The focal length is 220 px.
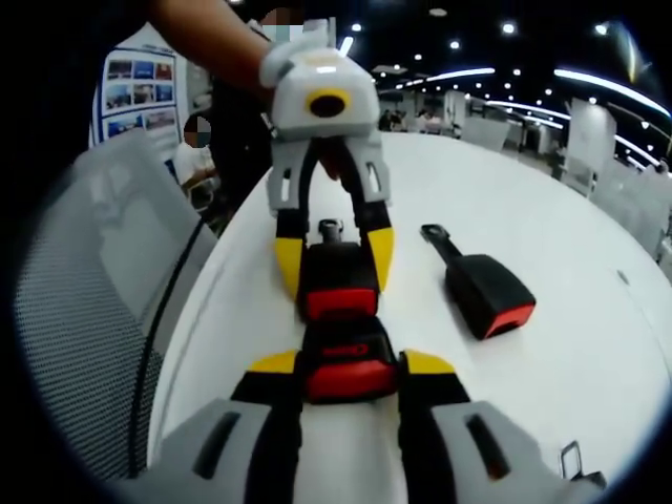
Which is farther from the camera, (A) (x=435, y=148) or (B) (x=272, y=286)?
(A) (x=435, y=148)

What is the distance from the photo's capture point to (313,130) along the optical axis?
0.142m

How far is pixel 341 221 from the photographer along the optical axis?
27.0 centimetres

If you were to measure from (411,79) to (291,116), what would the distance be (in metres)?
6.859

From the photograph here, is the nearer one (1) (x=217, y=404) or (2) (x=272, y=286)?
(1) (x=217, y=404)

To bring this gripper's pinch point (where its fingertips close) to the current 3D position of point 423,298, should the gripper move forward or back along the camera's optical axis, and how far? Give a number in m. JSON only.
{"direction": "forward", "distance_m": 0.039}

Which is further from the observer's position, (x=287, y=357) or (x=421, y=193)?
(x=421, y=193)

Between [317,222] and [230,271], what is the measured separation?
124 millimetres

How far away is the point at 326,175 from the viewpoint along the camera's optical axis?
17.60 inches

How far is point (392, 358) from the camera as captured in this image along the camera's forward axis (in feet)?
0.340

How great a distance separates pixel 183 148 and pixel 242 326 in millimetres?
1911

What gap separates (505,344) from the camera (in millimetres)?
120

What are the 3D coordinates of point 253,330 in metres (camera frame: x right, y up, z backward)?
(-0.066, -0.054, -0.147)

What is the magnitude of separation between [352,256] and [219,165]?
1.088 m

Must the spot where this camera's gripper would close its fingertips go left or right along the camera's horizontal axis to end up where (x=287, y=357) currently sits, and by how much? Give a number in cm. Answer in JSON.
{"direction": "left", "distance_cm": 3.1}

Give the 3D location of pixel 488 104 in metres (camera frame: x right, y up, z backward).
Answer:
(3.818, 4.017, -3.839)

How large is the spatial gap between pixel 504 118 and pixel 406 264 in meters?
6.524

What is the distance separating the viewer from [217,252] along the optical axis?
0.764ft

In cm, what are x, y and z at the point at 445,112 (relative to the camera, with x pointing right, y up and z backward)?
(277.6, 392.7, -463.6)

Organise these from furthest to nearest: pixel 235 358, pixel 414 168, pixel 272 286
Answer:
pixel 414 168
pixel 272 286
pixel 235 358

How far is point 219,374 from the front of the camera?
11.5cm

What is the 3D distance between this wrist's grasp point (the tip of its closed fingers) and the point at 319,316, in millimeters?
32

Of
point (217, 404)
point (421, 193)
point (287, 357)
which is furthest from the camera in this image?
point (421, 193)

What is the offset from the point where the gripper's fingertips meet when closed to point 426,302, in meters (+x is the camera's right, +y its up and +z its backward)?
(0.060, 0.026, -0.035)

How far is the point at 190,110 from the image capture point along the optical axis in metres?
1.426

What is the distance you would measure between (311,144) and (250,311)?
14.3cm

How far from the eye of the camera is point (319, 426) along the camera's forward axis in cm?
9.3
